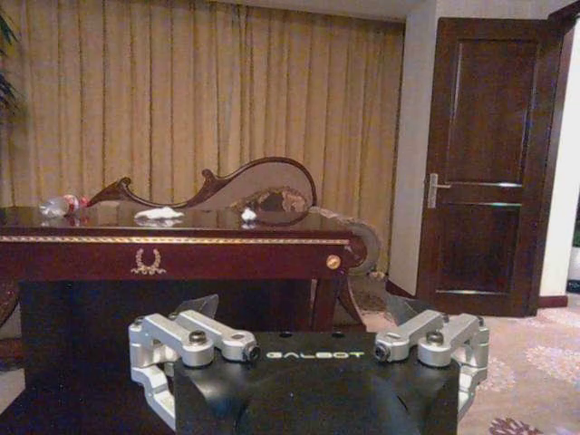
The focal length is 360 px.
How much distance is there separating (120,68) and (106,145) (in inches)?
24.82

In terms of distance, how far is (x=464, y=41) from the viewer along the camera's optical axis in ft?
7.61

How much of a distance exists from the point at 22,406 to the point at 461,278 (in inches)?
100.44

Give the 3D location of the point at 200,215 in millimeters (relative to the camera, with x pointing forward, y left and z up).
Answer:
(1261, 302, 16)

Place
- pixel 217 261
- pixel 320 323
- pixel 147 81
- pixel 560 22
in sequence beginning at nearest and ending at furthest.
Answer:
1. pixel 217 261
2. pixel 320 323
3. pixel 560 22
4. pixel 147 81

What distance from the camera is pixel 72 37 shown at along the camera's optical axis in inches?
108.36

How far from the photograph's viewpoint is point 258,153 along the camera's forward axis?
10.231 ft

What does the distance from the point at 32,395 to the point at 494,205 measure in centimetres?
277.2

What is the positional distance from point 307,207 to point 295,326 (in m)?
1.07

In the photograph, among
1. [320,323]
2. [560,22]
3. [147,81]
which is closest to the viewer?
[320,323]

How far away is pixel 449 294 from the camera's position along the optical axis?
2.51m

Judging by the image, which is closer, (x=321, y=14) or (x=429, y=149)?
(x=429, y=149)

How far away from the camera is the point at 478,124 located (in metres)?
2.38

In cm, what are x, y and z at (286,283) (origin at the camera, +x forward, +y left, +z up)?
(151.9, -0.4, -27.2)

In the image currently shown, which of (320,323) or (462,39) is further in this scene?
(462,39)

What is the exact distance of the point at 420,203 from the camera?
100.19 inches

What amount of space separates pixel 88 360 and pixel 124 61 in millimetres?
2372

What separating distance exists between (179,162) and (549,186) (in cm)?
281.2

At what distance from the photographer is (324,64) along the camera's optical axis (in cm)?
313.3

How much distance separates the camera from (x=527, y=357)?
6.454 feet

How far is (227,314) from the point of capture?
4.855ft

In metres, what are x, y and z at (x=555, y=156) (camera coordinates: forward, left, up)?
(2.420, -1.855, 0.436)

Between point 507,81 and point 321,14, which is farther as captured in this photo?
point 321,14
